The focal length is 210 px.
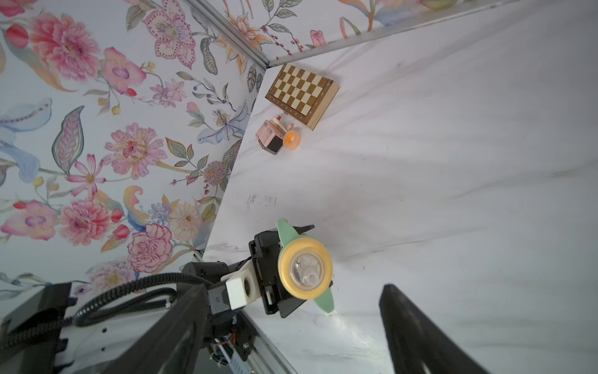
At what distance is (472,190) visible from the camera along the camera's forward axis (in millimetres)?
309

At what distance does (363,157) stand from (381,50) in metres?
0.237

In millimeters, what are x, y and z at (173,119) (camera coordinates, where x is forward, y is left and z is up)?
(666, 379, 177)

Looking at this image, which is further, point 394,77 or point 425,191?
point 394,77

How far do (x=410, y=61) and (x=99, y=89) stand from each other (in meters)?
0.741

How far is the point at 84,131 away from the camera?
0.532 meters

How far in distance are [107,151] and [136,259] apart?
1.072 ft

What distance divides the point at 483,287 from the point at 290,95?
0.542 m

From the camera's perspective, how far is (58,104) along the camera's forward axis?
1.612 feet

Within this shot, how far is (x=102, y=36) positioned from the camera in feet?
1.702

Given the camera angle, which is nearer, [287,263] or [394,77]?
[287,263]

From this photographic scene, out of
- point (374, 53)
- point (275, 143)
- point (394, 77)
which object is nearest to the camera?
point (394, 77)

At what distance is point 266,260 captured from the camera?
303 millimetres

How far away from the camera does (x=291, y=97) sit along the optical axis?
59.2 centimetres

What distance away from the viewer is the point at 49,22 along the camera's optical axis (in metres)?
0.458

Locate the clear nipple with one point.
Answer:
[307, 273]

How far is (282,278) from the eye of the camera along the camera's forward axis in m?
0.215

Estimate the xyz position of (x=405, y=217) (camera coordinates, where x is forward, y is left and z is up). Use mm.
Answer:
(357, -195, -61)
